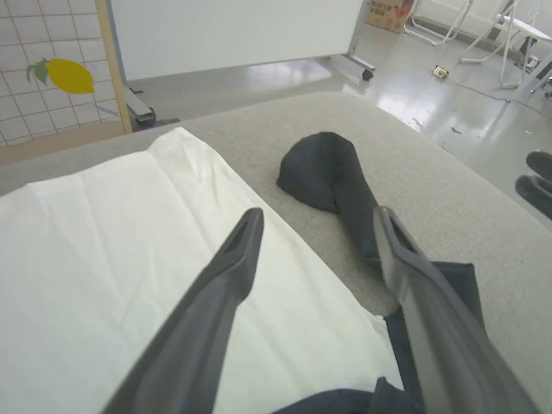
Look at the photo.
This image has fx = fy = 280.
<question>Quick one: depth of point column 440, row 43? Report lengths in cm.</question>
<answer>220.6</answer>
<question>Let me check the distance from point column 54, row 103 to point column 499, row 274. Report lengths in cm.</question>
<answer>85.4</answer>
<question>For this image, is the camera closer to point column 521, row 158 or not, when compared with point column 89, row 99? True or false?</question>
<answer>false</answer>
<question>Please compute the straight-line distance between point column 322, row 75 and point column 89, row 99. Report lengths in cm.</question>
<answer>102.3</answer>
